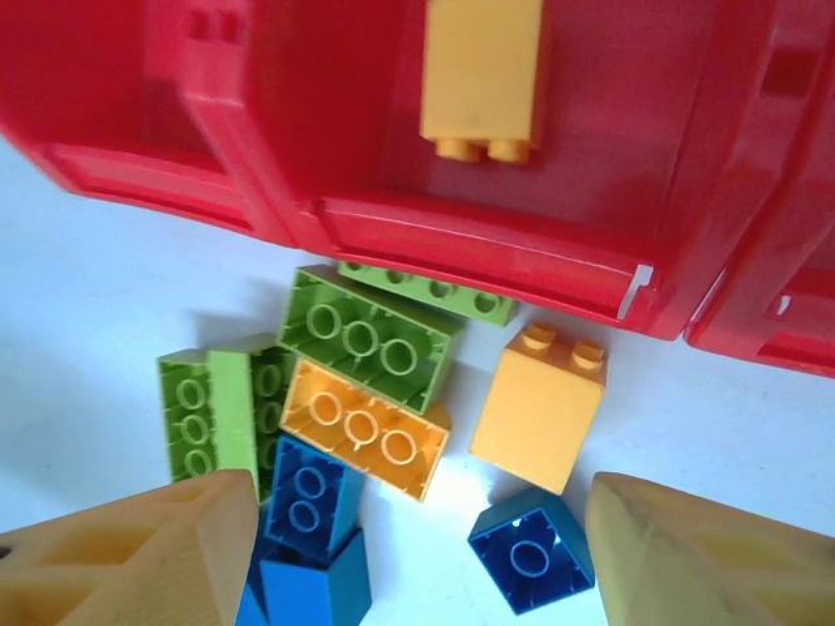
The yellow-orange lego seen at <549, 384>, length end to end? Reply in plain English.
Taking its longest dimension, the yellow-orange lego seen at <549, 384> measures about 4.5 centimeters.

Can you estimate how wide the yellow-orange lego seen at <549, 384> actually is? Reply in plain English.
The real width of the yellow-orange lego seen at <549, 384> is roughly 3.1 centimeters.

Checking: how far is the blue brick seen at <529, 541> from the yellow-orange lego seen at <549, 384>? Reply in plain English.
The distance from the blue brick seen at <529, 541> to the yellow-orange lego seen at <549, 384> is 5.9 centimeters.

